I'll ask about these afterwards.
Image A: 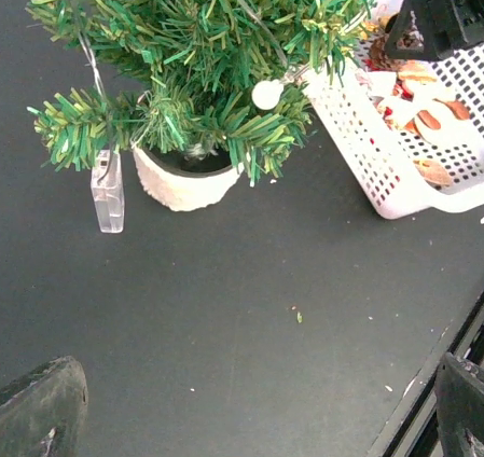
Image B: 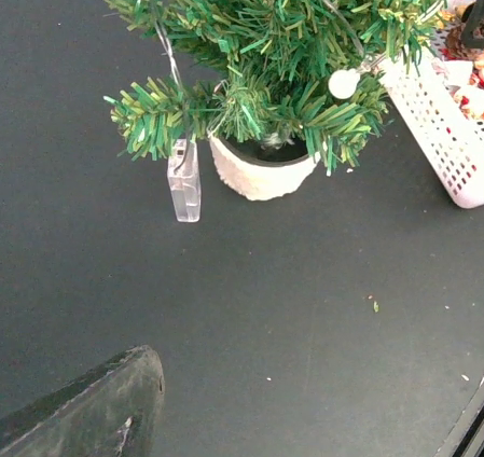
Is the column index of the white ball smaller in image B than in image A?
no

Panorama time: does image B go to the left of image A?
yes

